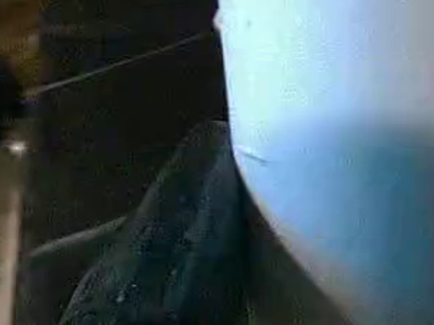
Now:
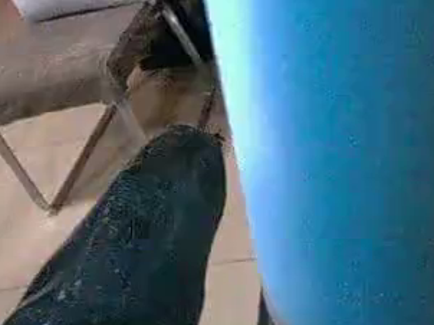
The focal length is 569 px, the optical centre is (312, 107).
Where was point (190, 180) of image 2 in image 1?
on the gripper
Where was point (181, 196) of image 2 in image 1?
on the gripper
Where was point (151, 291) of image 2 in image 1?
on the gripper
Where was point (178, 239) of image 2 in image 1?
on the gripper
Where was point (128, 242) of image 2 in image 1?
on the gripper
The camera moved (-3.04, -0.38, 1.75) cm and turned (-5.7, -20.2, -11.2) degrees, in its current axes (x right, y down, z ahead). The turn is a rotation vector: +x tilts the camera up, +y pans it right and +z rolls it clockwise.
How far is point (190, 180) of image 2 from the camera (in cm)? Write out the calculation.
In image 1: it moves with the camera, so can't triangulate
Estimated depth ≈ 7.8 cm
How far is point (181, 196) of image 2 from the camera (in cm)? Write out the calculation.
In image 1: it moves with the camera, so can't triangulate
Estimated depth ≈ 7.5 cm
